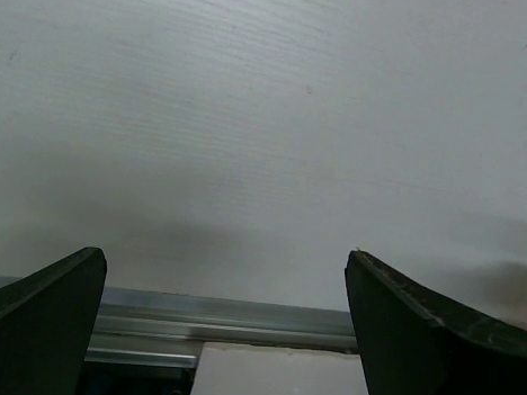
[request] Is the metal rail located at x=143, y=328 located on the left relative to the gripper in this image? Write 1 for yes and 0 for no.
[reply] 1
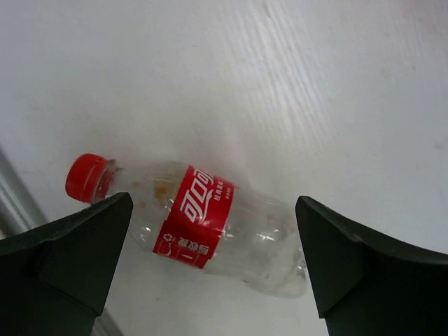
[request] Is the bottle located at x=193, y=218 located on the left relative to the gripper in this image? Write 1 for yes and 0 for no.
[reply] 1
